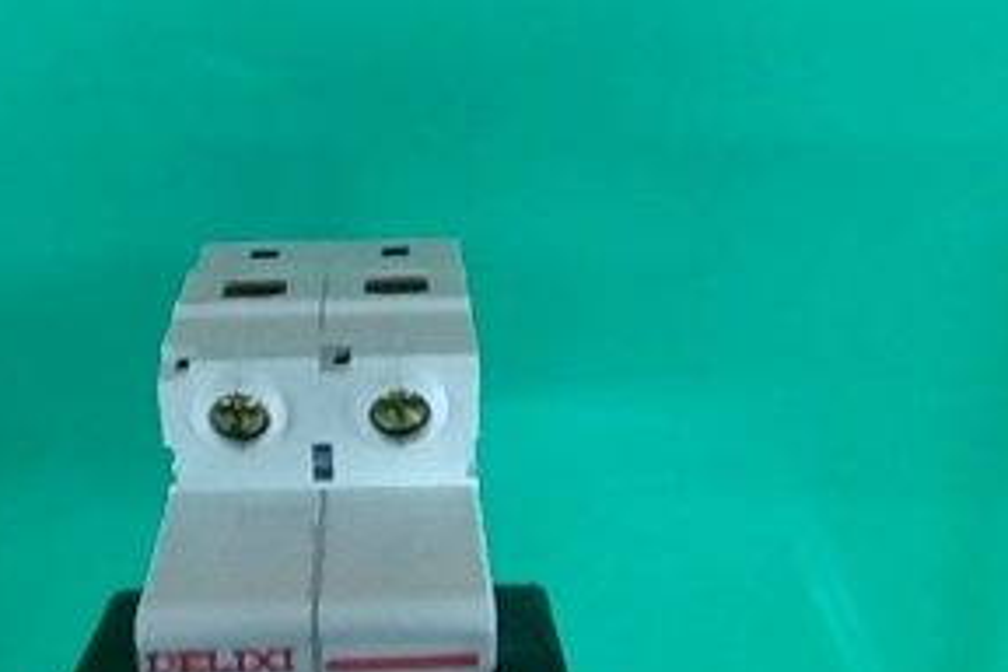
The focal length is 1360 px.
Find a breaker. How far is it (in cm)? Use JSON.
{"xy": [320, 589], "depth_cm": 13.7}
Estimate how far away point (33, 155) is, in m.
0.27
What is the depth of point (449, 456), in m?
0.15
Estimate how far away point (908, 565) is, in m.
0.30
